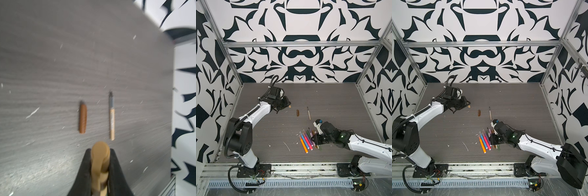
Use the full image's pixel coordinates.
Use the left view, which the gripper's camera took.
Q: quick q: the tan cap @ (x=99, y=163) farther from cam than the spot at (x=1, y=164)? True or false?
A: False
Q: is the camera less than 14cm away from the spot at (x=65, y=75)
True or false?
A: False
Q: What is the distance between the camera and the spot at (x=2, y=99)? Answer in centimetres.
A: 16.2cm
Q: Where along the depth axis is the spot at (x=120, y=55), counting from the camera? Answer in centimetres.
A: 32.2cm
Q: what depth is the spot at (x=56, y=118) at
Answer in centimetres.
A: 21.0cm
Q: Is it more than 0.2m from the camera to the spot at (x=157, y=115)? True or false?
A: True
